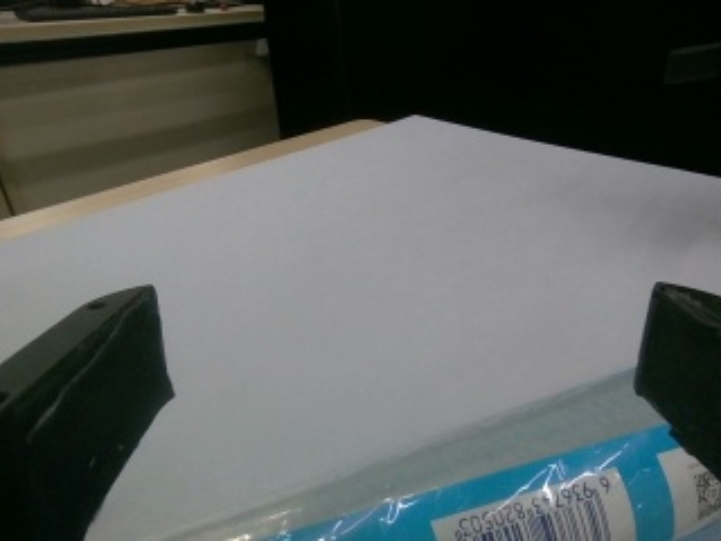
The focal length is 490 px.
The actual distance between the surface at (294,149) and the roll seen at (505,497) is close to 22.2in.
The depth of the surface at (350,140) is 24.0in.
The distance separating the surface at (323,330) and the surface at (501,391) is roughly 4.2in.
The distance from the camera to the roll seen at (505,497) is 5.4in.
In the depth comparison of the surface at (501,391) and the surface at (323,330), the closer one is the surface at (501,391).
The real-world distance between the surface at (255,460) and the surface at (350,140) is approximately 18.4in.
